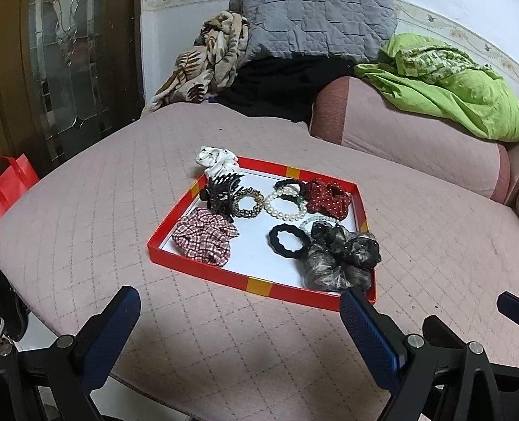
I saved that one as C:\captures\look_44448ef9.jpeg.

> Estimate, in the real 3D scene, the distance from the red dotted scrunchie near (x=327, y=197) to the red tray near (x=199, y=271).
0.224 m.
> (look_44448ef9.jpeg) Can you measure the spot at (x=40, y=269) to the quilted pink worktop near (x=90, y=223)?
0.113 m.
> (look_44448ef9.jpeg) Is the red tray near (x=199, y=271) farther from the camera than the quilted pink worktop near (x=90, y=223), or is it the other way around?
The quilted pink worktop.
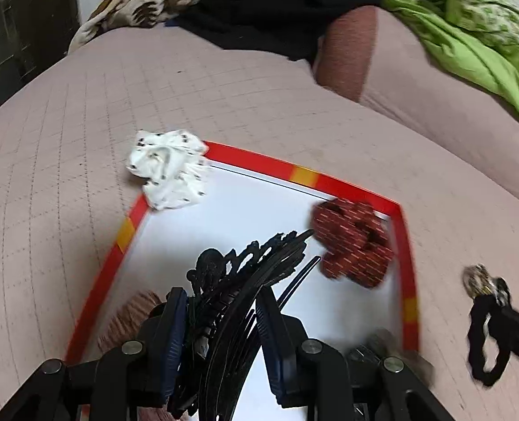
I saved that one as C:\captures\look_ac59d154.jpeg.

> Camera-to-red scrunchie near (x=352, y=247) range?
0.229 m.
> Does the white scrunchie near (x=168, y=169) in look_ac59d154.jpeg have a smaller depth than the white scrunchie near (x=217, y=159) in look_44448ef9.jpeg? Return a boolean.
True
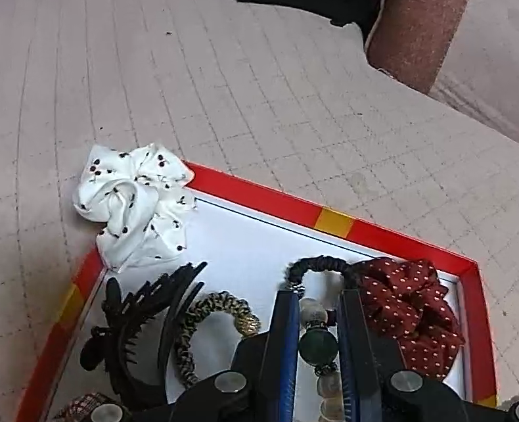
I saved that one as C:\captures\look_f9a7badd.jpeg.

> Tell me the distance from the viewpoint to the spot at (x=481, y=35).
0.453 m.
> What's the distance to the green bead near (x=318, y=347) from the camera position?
0.108 m.
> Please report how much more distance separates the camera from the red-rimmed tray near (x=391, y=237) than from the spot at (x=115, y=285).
0.081 m.
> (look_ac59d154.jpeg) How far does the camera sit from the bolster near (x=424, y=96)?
0.470 m.
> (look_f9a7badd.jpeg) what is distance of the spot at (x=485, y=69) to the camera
0.475 m.
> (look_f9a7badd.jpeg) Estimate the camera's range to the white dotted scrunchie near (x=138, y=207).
0.207 m.
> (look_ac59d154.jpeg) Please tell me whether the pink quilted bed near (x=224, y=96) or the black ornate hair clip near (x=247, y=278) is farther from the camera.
The pink quilted bed.
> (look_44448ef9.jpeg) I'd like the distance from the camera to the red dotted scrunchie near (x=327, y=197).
0.374 m.
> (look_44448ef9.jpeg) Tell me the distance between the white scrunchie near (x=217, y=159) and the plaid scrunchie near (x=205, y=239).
0.171 m.
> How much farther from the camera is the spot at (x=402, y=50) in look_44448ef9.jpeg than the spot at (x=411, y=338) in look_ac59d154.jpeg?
0.321 m.
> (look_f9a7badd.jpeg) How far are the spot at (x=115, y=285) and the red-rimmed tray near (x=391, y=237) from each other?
0.192 m.
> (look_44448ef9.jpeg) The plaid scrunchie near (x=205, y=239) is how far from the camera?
0.263 m.
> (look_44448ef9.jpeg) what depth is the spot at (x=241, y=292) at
0.257 m.
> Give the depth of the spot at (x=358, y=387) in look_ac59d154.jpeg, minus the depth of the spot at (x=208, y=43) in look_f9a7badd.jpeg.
-0.363 m.
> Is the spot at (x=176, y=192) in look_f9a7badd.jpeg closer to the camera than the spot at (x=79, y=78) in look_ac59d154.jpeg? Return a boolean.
True
